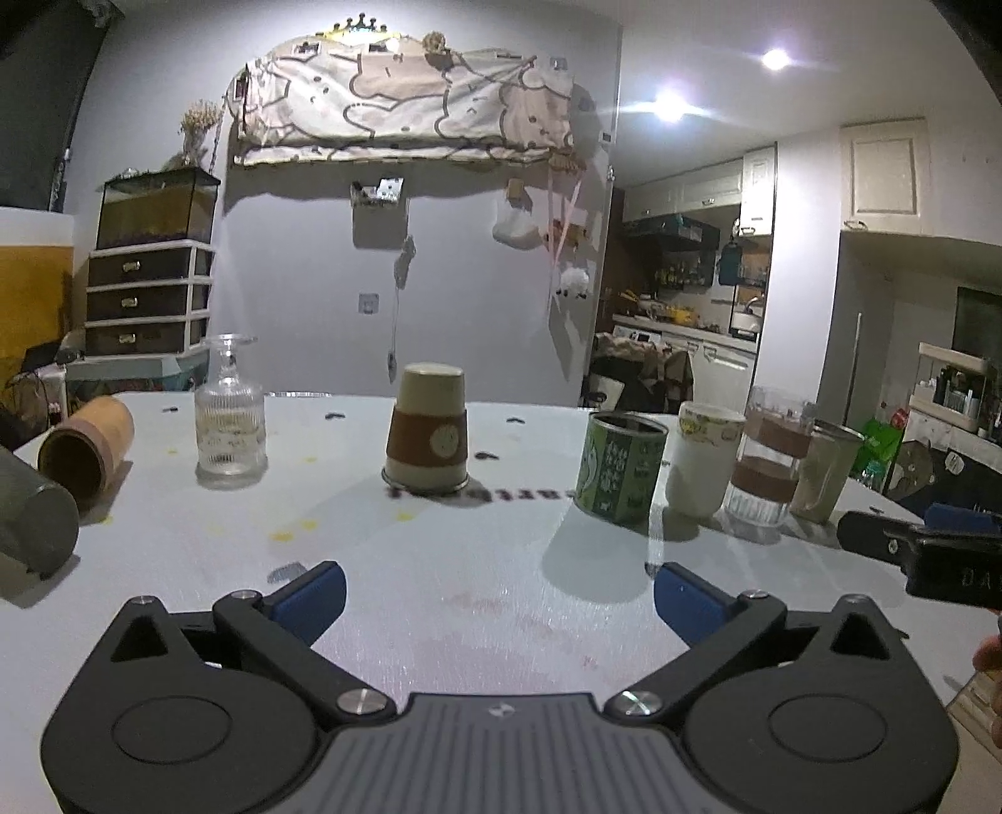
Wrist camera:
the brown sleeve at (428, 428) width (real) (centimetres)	4.3
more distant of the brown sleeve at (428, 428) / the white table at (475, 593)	brown sleeve
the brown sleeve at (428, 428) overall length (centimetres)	6.8
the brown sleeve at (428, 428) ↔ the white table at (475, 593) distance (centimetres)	16.4
